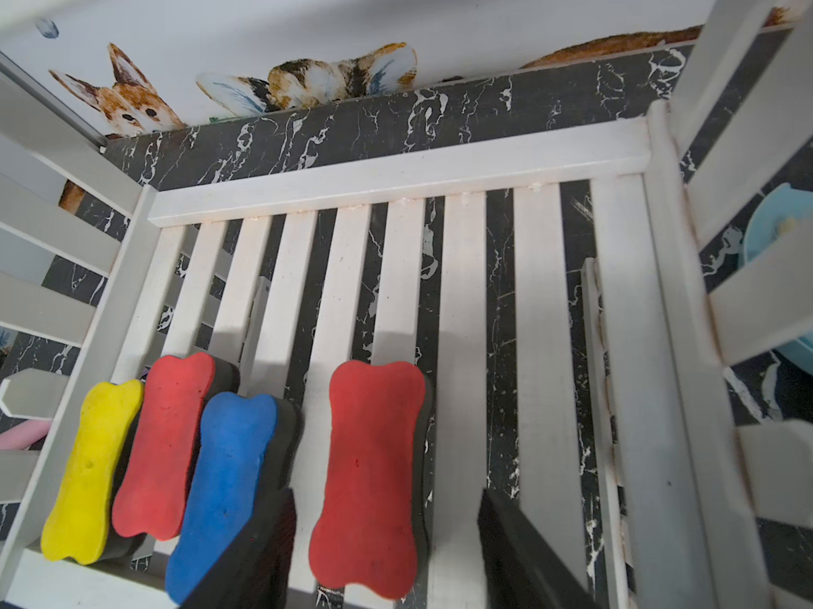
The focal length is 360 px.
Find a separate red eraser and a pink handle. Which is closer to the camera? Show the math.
Separate red eraser: pixel (369, 544), depth ≈ 11.4 cm
Pink handle: pixel (26, 431), depth ≈ 38.0 cm
Comparison: 11.4 < 38.0
Closer: separate red eraser
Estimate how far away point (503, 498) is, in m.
0.089
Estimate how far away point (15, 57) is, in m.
0.488
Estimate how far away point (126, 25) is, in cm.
42.6
